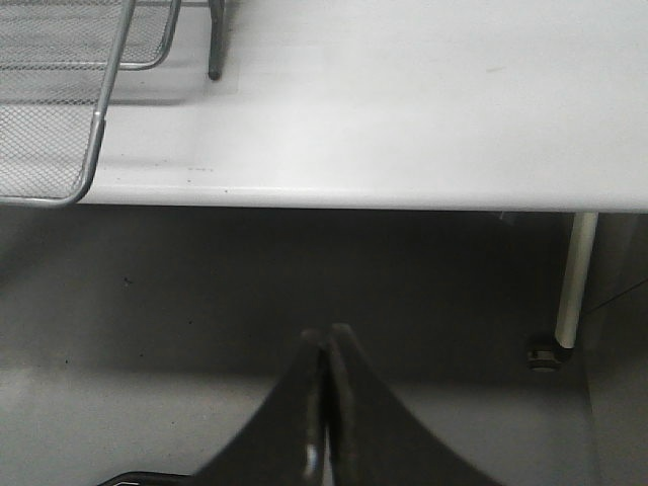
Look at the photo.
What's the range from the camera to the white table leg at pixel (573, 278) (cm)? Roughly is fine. 87cm.
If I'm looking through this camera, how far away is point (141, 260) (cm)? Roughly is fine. 120cm.
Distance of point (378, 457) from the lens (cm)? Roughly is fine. 6cm.
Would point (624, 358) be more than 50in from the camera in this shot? No.
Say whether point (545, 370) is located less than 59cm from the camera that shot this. No.
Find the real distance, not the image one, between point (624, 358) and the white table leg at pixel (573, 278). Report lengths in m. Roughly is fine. 0.15m.
